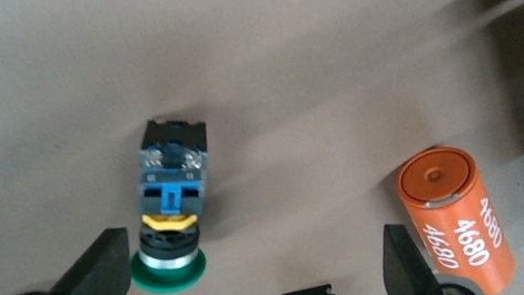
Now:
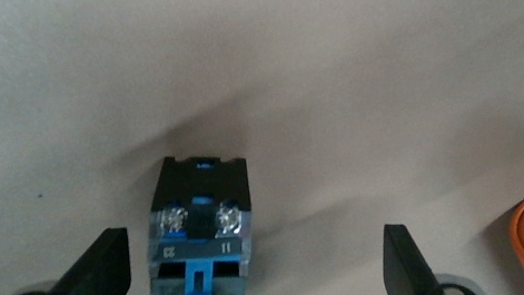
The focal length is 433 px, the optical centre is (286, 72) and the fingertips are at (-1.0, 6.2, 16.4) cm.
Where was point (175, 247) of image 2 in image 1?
[155, 175]
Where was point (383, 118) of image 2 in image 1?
[305, 97]
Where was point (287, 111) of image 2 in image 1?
[235, 90]
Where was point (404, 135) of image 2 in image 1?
[320, 110]
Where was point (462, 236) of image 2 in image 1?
[365, 186]
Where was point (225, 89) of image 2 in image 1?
[191, 73]
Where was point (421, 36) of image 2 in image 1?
[330, 39]
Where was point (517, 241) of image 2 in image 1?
[400, 185]
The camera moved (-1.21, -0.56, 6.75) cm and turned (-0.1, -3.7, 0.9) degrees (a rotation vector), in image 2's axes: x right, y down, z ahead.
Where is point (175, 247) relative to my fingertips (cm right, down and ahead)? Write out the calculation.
In image 1: (155, 175)
Lens distortion: small
Without the rotation = (155, 175) rotated by (0.1, 3.7, -0.9) degrees = (187, 174)
Parallax in y = 174 - 247 = -73 px
Pixels from centre = 174 - 72 = 102 px
Depth = (focal length * move down - pixels from centre * move ahead) / parallax = (433 * (-0.56) - 102 * 6.75) / (-73) = (-242.48 - 688.5) / (-73) = -930.98 / (-73) = 12.8 cm
Right of the camera = (x - centre x) * depth / focal length = (175 - 286) * 12.8 / 433 = -3.3 cm
Down from the camera = (y - centre y) * depth / focal length = (247 - 72) * 12.8 / 433 = 5.2 cm
From the fingertips = (right, down, depth) - fingertips = (-3.3, 5.2, 12.8) - (-1.0, 6.2, 16.4) = (-2.3, -1.0, -3.6) cm
Between the fingers? maybe
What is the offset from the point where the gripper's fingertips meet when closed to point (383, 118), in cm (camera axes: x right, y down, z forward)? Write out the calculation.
In image 1: (305, 97)
Lens distortion: small
Without the rotation = (305, 97) rotated by (0.1, 3.7, -0.9) degrees = (334, 96)
Parallax in x = 334 - 383 = -49 px
Pixels from centre = 334 - 286 = 48 px
Depth = (focal length * move right - pixels from centre * move ahead) / parallax = (433 * (-1.21) - 48 * 6.75) / (-49) = (-523.93 - 324) / (-49) = -847.93 / (-49) = 17.3 cm
Right of the camera = (x - centre x) * depth / focal length = (383 - 286) * 17.3 / 433 = 3.9 cm
Down from the camera = (y - centre y) * depth / focal length = (118 - 72) * 17.3 / 433 = 1.8 cm
From the fingertips = (right, down, depth) - fingertips = (3.9, 1.8, 17.3) - (-1.0, 6.2, 16.4) = (4.9, -4.4, 0.9) cm
Between the fingers? no
